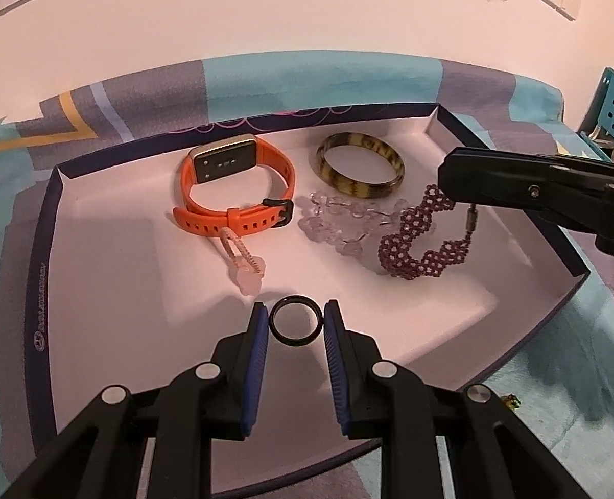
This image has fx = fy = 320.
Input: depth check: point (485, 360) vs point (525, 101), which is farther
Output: Point (525, 101), I'd say.
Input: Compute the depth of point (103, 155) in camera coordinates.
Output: About 15.6 centimetres.
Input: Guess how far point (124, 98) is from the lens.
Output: Estimated at 19.2 centimetres.
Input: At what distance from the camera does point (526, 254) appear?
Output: Looks like 18.6 centimetres.
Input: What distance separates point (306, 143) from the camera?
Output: Maybe 21.1 centimetres.
